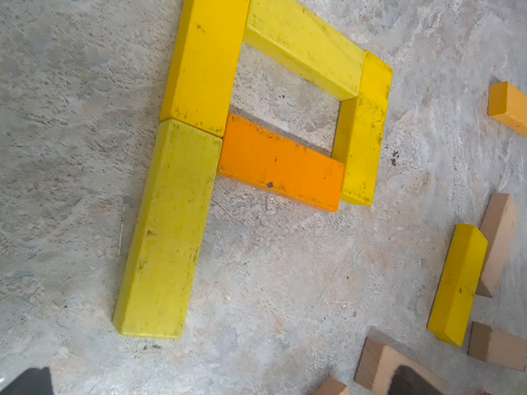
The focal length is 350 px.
For the jaws to reach the P-shaped yellow-and-orange building blocks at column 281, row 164, they need to travel 0.033 meters right, 0.011 meters up and 0.105 meters forward.
